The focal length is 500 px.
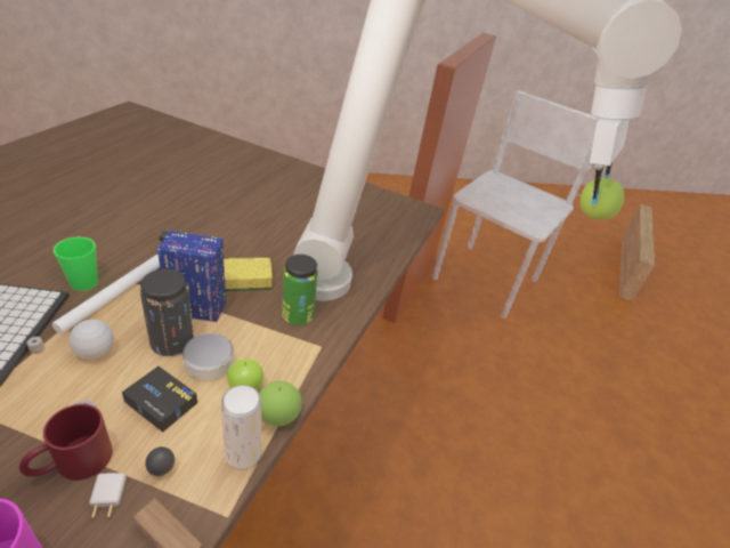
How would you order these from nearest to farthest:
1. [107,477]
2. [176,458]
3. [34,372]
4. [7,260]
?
[107,477] → [176,458] → [34,372] → [7,260]

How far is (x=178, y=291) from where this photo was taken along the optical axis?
0.805 m

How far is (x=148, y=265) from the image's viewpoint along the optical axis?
102.4 centimetres

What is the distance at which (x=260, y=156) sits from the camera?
151.4cm

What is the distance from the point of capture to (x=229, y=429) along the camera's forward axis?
67.5 centimetres

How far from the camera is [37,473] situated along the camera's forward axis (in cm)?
66.6

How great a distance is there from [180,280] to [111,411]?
229 millimetres

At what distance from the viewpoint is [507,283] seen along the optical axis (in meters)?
2.520

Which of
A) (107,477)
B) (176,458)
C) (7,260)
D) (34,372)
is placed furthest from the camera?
(7,260)

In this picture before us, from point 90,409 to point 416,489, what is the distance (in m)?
1.165

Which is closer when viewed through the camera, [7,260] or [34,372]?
[34,372]

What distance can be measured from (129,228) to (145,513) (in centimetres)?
69.8

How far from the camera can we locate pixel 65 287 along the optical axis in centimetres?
97.8

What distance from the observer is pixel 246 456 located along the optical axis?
0.715 metres

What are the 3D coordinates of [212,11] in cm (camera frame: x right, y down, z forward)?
(-78.1, -134.2, 255.8)

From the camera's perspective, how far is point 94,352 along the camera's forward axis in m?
0.822

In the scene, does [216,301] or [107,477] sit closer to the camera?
[107,477]

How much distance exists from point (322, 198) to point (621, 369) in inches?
70.22

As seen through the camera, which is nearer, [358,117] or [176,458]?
[176,458]

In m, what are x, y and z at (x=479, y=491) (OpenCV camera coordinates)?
(0.372, 0.706, 1.621)

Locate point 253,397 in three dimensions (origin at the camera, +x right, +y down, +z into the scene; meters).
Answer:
(-0.151, 0.168, 0.677)

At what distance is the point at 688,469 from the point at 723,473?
135 mm

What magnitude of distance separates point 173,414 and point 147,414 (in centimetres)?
3.8
